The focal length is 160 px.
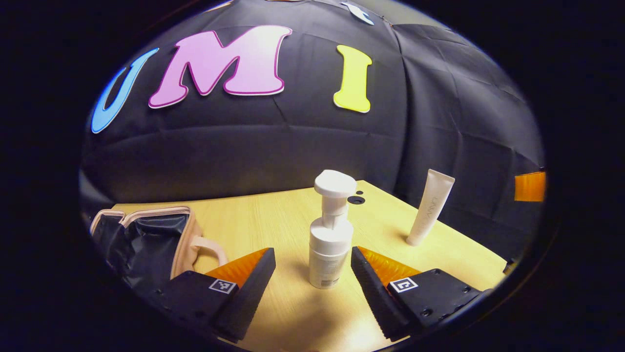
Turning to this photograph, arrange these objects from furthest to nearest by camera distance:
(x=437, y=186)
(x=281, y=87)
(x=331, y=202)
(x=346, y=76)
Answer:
(x=346, y=76), (x=281, y=87), (x=437, y=186), (x=331, y=202)

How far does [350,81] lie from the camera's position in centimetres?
42.2

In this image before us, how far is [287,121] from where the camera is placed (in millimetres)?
395

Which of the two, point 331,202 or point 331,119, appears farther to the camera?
point 331,119

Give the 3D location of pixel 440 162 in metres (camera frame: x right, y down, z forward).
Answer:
(0.596, -0.091, 0.578)

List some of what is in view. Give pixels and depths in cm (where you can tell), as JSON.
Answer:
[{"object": "wooden table", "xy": [273, 215], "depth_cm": 38.7}, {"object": "pink suitcase", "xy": [147, 239]}, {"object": "white tube", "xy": [430, 208], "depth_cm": 22.4}, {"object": "white pump bottle", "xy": [331, 234], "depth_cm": 13.5}]

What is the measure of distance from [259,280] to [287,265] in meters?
0.169

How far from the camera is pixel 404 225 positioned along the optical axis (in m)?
0.339

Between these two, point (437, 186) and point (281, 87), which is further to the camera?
point (281, 87)

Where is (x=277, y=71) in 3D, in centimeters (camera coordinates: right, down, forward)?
(-10.0, -31.4, 30.7)

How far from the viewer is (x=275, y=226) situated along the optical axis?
34.4 centimetres

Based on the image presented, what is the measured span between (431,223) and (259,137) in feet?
1.492

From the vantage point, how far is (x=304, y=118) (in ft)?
1.352

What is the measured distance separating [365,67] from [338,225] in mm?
615

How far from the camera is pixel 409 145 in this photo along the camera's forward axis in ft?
2.198

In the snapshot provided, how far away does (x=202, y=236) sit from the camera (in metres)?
0.261

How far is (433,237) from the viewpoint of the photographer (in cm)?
27.7

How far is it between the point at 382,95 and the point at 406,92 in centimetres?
21.4
